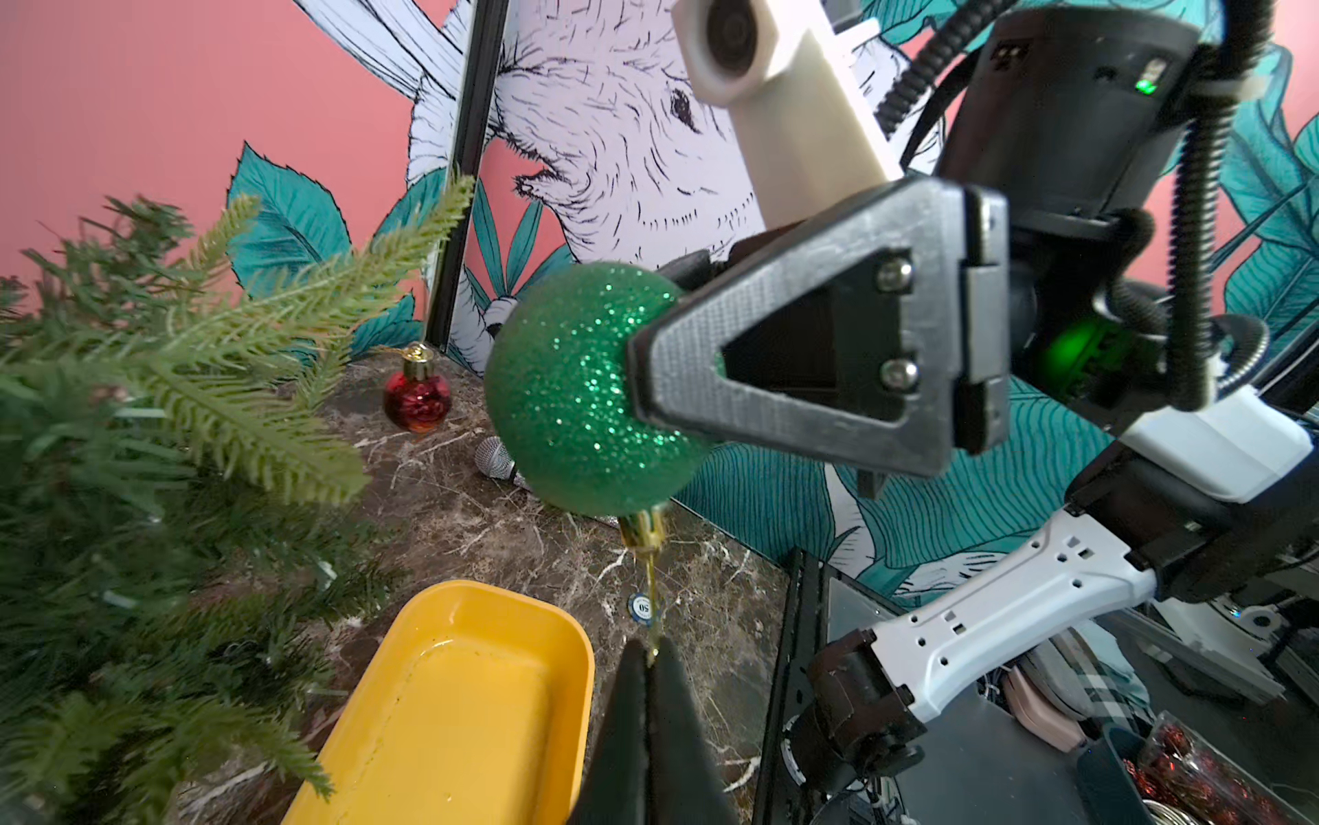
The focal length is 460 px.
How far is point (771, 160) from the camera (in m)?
0.14
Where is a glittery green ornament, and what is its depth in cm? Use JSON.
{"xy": [598, 462], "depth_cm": 8.9}
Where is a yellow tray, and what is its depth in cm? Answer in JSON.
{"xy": [460, 731], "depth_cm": 36.7}
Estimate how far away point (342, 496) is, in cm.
10.0
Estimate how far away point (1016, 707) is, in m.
0.60
